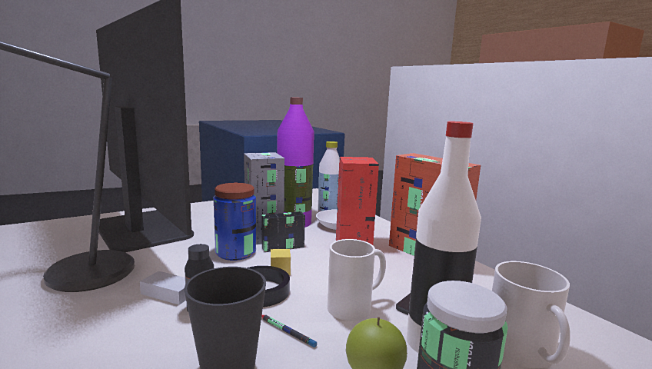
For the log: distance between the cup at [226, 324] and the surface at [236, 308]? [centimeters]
2.1cm
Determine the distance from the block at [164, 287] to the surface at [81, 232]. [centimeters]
40.0cm
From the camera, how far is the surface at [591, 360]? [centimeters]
51.3cm
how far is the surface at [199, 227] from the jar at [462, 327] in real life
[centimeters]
72.9cm
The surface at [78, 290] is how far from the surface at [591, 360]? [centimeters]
76.0cm
